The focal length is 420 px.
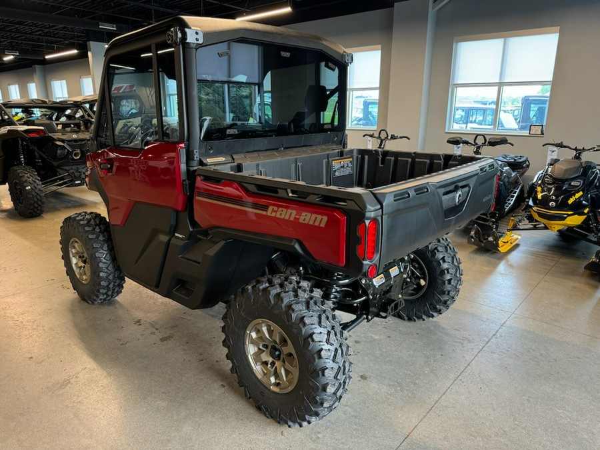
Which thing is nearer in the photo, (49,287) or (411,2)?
(49,287)

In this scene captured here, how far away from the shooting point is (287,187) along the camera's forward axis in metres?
1.99

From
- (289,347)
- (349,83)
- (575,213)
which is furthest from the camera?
(349,83)

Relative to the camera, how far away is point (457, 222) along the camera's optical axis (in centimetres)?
243

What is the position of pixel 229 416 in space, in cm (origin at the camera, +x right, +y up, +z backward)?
(-40, -108, -235)

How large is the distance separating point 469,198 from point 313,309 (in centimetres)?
120

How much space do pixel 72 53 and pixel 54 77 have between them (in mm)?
4746

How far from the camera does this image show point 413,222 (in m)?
2.01

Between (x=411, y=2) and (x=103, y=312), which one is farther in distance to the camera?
(x=411, y=2)

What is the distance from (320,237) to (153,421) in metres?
1.44

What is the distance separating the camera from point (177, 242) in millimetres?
2705

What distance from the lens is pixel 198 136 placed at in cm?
251

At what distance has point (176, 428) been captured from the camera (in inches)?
89.0

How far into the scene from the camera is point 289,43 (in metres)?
2.93

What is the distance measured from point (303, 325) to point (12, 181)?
21.9 feet

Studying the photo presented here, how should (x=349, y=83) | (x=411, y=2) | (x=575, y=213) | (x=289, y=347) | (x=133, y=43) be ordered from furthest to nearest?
(x=349, y=83) > (x=411, y=2) > (x=575, y=213) > (x=133, y=43) > (x=289, y=347)

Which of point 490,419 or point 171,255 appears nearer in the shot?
point 490,419

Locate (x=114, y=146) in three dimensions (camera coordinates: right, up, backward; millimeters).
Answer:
(-1379, 584, -3098)

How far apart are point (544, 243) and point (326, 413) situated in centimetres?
457

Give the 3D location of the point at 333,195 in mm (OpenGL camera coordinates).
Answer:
(148, 129, -1829)

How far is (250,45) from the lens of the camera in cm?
273

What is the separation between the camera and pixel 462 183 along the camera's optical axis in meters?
2.41

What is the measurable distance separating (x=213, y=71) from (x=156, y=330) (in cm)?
201
